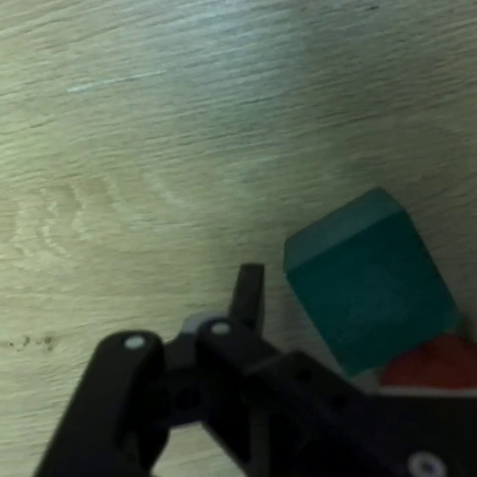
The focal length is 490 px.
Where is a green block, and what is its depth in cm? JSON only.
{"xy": [368, 285], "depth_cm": 17.3}
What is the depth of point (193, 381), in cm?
11.3
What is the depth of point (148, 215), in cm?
21.8
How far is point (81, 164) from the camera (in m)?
0.211
